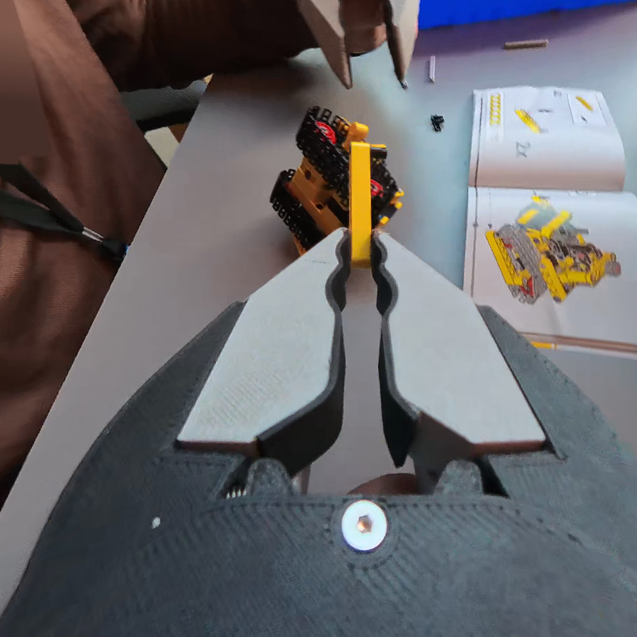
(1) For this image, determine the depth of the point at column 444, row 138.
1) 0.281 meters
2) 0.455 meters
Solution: 1) 0.281 meters
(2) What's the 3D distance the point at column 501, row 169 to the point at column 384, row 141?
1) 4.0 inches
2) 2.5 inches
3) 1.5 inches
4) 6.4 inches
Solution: 1) 4.0 inches
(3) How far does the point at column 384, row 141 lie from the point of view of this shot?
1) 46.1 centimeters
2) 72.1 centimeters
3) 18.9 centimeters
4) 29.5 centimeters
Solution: 4) 29.5 centimeters
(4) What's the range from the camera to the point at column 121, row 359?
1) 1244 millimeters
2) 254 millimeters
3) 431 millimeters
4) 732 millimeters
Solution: 2) 254 millimeters
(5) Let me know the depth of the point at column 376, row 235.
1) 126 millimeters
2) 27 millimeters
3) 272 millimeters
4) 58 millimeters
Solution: 1) 126 millimeters
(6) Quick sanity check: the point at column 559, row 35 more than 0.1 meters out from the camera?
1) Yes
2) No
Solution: 1) Yes
